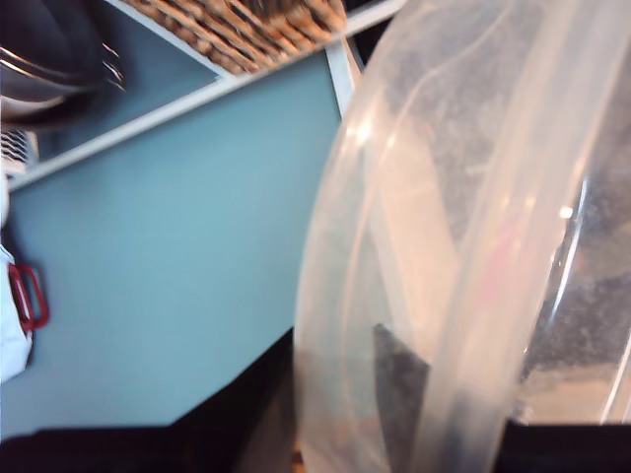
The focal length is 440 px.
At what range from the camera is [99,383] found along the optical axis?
0.60 metres

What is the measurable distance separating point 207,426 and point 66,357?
657 mm

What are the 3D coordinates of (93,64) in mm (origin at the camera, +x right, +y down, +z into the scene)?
(-250, -194, 480)

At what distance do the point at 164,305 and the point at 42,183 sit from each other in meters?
0.29

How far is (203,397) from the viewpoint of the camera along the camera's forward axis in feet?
1.73

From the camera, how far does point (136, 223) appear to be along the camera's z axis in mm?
582

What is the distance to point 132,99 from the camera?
51.3 cm

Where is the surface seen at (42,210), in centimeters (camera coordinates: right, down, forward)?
(-41.6, -5.2, 65.9)

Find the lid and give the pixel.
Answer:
[472, 236]

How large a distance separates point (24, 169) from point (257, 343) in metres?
0.37

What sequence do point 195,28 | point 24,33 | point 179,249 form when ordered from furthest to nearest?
point 179,249 → point 24,33 → point 195,28

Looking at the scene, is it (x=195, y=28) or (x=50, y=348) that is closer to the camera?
(x=195, y=28)

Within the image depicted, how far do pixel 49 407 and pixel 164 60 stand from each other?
50.5 centimetres

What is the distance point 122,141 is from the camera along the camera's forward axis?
1.963 feet

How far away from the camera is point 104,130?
0.52m

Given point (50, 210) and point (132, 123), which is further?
point (50, 210)

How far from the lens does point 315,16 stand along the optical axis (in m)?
0.34

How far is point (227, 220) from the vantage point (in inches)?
20.41
